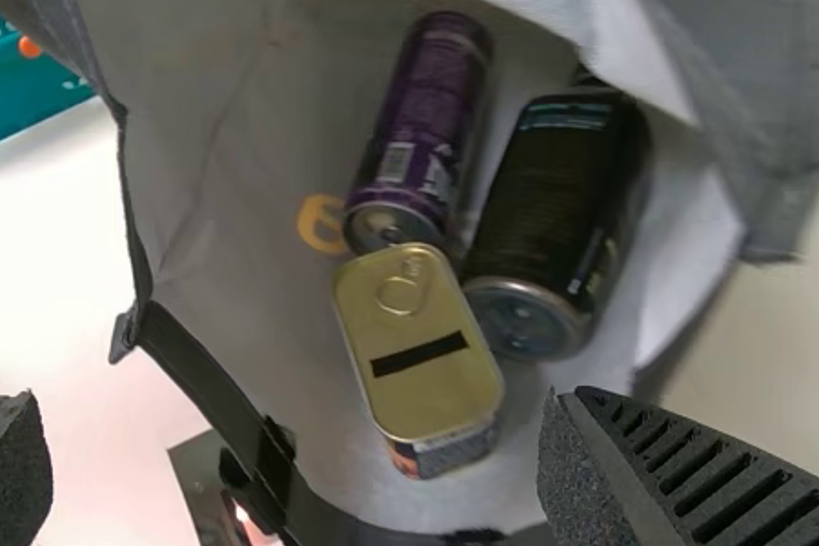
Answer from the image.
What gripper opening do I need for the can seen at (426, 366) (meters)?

around 0.055 m

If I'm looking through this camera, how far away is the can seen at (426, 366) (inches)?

around 12.0 in

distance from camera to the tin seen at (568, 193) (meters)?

around 0.315 m

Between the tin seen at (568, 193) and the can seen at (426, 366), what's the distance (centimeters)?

around 10.0 cm

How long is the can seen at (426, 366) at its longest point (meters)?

around 0.106 m

